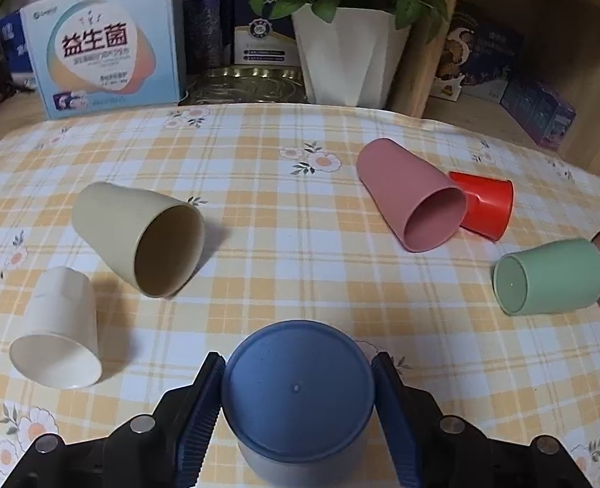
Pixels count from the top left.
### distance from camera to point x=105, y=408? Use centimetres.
18.1 centimetres.

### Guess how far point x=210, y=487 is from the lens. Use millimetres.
159 millimetres.

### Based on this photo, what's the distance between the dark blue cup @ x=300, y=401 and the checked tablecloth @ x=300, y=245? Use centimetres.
20.0 centimetres.

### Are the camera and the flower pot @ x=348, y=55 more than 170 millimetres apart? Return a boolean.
True

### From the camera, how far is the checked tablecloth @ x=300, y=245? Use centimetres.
29.1 centimetres.

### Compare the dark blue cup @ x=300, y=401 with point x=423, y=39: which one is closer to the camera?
The dark blue cup @ x=300, y=401.

